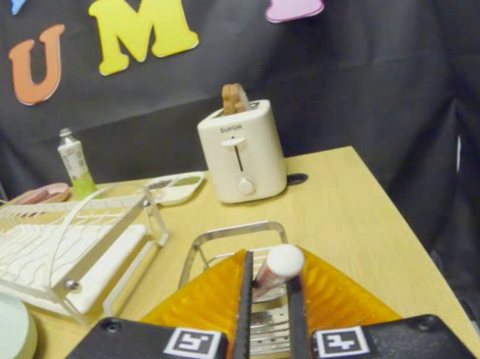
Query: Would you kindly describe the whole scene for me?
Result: A gripper with orange fingers reaches over a light wooden table, with a white-ended object between its fingers. On the table are a pale toaster with bread sticking out, a dish rack, a bottle and some trays. Behind them hangs a dark cloth decorated with colourful letters.
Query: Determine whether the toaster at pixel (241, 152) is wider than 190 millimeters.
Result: No
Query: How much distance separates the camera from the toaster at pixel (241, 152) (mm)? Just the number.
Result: 459
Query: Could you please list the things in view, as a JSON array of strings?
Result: ["toaster", "bread", "bottle", "dish rack", "divided tray", "metal rack or basket", "gripper", "table", "black cloth", "colourful letters"]
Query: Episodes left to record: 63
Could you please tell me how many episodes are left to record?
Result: There are 63 episodes left to record.
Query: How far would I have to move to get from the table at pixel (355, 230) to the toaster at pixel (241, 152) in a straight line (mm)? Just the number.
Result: 224
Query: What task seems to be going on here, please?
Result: Handling a white-ended object with a gripper
